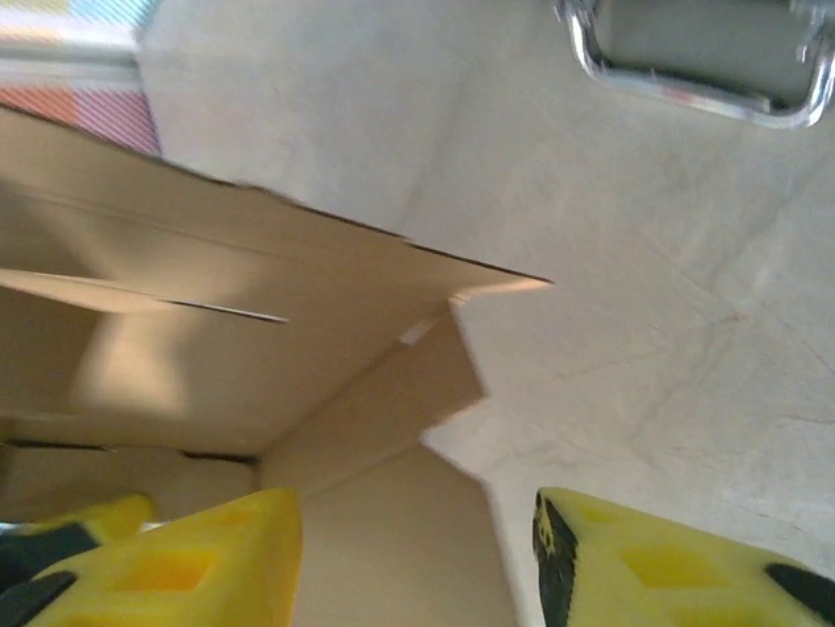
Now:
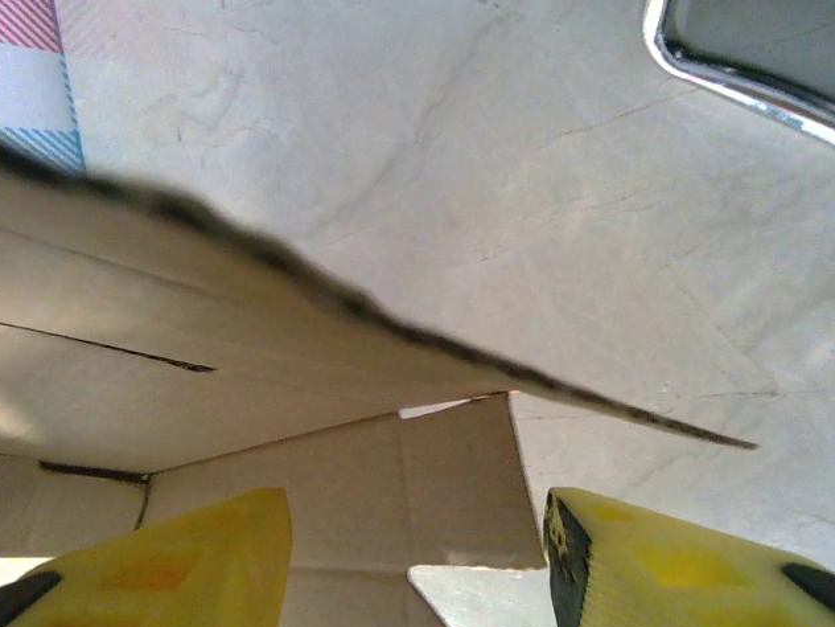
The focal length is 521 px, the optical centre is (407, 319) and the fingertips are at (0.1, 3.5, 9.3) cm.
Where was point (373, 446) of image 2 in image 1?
[391, 374]
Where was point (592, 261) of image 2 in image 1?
[579, 238]
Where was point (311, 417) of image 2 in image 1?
[350, 358]
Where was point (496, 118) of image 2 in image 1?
[489, 141]
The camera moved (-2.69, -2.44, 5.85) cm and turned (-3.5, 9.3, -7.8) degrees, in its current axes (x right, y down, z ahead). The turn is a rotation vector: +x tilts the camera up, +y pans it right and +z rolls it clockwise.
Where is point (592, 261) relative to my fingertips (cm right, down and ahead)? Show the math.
In image 1: (579, 238)
Lens distortion: small
Without the rotation = (579, 238) rotated by (3.5, -9.3, 7.8) degrees = (502, 227)
Disparity in x = 502 − 592 = -90 px
Pixels from centre = 502 − 407 = 95 px
Depth = (focal length × move right − pixels from centre × move ahead) / disparity = (521 × (-2.69) − 95 × 5.85) / (-90) = (-1401.49 − 555.75) / (-90) = -1957.24 / (-90) = 21.7 cm
Right of the camera = (x − centre x) × depth / focal length = (592 − 407) × 21.7 / 521 = 7.7 cm
Down from the camera = (y − centre y) × depth / focal length = (261 − 319) × 21.7 / 521 = -2.4 cm
Offset = (right, down, depth) − fingertips = (7.7, -2.4, 21.7) − (0.1, 3.5, 9.3) = (7.6, -5.9, 12.4) cm
Is that point where the fingertips would close? no
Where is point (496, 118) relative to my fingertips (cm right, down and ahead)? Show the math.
In image 1: (489, 141)
Lens distortion: small
Without the rotation = (489, 141) rotated by (3.5, -9.3, 7.8) degrees = (430, 115)
Disparity in x = 430 − 496 = -66 px
Pixels from centre = 430 − 407 = 23 px
Depth = (focal length × move right − pixels from centre × move ahead) / disparity = (521 × (-2.69) − 23 × 5.85) / (-66) = (-1401.49 − 134.55) / (-66) = -1536.04 / (-66) = 23.3 cm
Right of the camera = (x − centre x) × depth / focal length = (496 − 407) × 23.3 / 521 = 4.0 cm
Down from the camera = (y − centre y) × depth / focal length = (118 − 319) × 23.3 / 521 = -9.0 cm
Offset = (right, down, depth) − fingertips = (4.0, -9.0, 23.3) − (0.1, 3.5, 9.3) = (3.9, -12.5, 14.0) cm
Is that point where the fingertips would close? no
